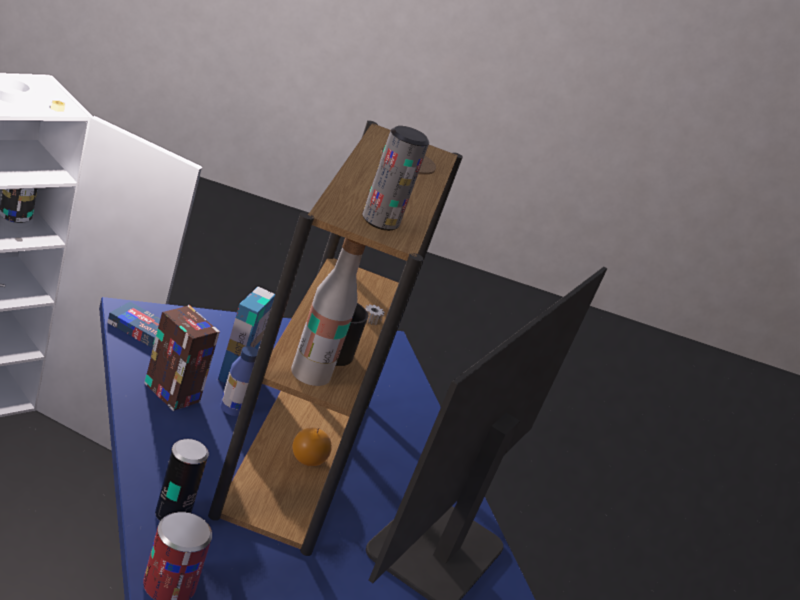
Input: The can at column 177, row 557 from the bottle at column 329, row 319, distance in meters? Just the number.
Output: 0.38
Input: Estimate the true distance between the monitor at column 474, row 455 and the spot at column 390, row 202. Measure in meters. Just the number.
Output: 0.43
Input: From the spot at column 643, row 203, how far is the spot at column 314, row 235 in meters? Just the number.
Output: 1.44
